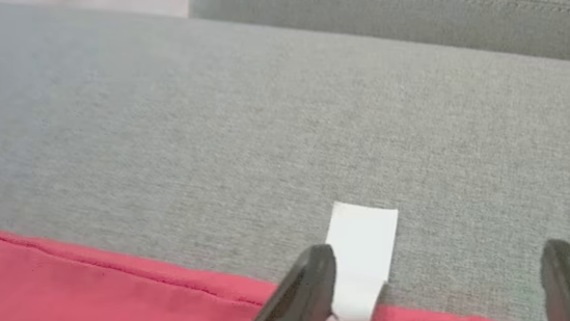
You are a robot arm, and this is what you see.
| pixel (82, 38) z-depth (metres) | 0.33 |
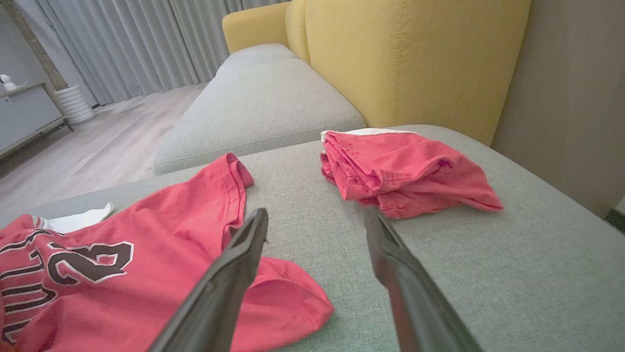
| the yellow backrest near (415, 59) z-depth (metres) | 0.47 |
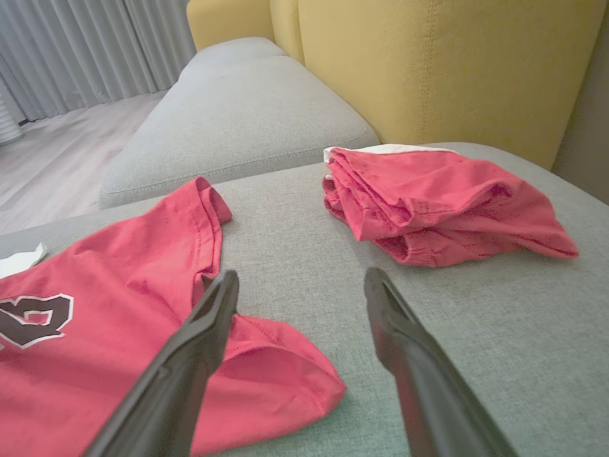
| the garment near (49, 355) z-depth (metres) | 0.18 |
